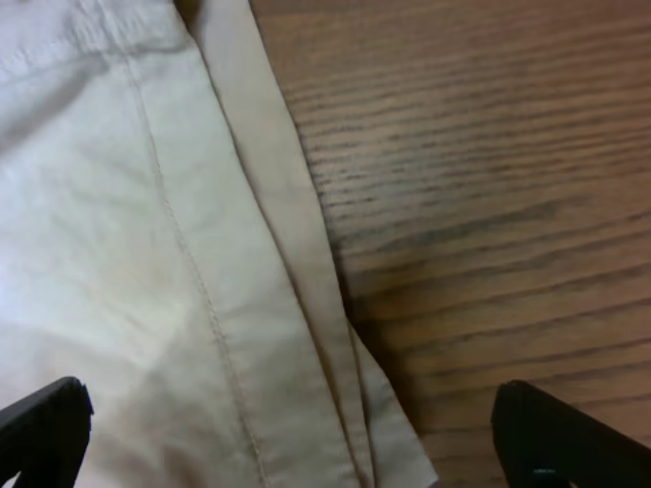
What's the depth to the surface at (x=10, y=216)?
The camera is 17.6 cm from the surface at (x=10, y=216).
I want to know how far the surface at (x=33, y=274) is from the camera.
The surface at (x=33, y=274) sits about 17.5 cm away.
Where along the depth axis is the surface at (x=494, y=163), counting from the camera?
Approximately 16.3 cm.
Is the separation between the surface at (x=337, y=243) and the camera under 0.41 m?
yes
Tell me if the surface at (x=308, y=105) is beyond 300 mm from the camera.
no
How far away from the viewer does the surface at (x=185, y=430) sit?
It's roughly 16.9 cm from the lens.
